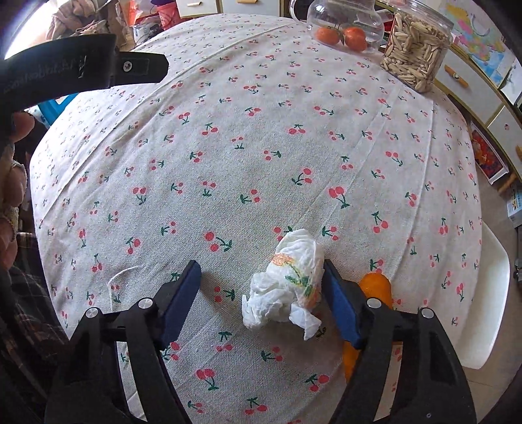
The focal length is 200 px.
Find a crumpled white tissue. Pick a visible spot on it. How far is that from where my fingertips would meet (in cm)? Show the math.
Where the fingertips would meet: at (262, 268), depth ≈ 12.9 cm
Crumpled white tissue: at (288, 282), depth ≈ 8.9 cm
Forward = object depth - fingertip depth = 8.9 - 12.9 = -4.0 cm
Right of the fingertips ≈ 1.2 cm
Down from the fingertips ≈ -0.4 cm
Straight-line distance = √(forward² + right² + down²) = √((-4.0)² + 1.2² + (-0.4)²) = 4.2 cm
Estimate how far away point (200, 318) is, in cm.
10.9
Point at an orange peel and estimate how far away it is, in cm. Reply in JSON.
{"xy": [377, 290], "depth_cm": 9.4}
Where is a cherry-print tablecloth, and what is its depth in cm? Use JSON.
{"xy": [228, 146], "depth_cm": 15.6}
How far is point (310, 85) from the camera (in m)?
0.19
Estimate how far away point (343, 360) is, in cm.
9.0
